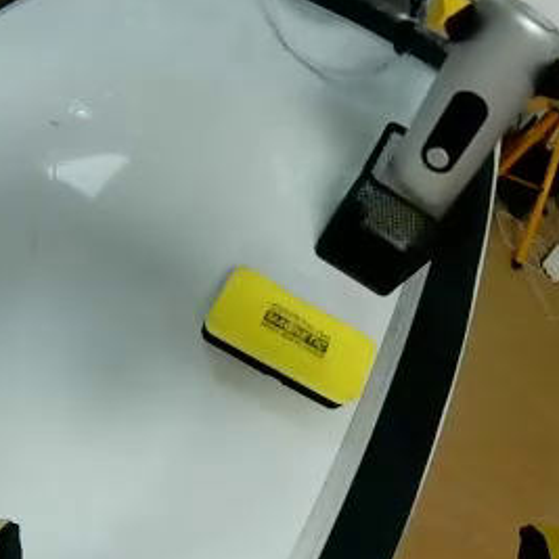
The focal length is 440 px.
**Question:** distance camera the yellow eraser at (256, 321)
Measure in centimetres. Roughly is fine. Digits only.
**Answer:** 28

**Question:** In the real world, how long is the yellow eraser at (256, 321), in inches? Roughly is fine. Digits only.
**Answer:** 4

